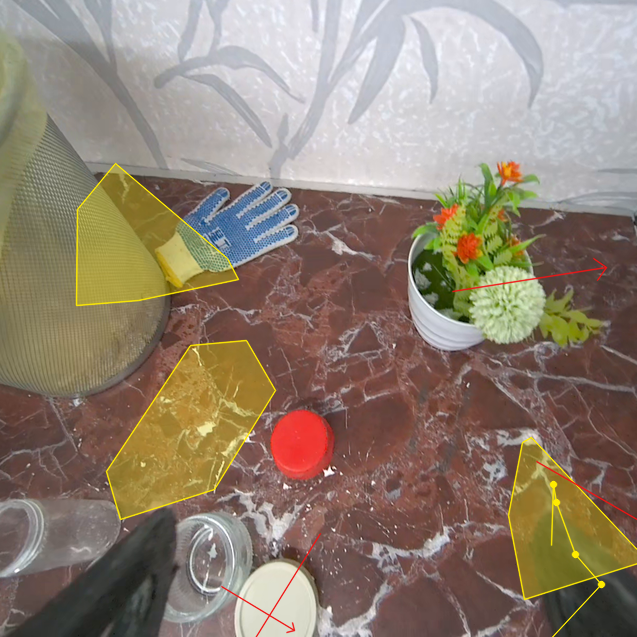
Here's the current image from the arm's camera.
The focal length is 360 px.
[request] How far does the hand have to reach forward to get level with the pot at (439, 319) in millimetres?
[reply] 269 mm
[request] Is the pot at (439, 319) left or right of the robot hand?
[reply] right
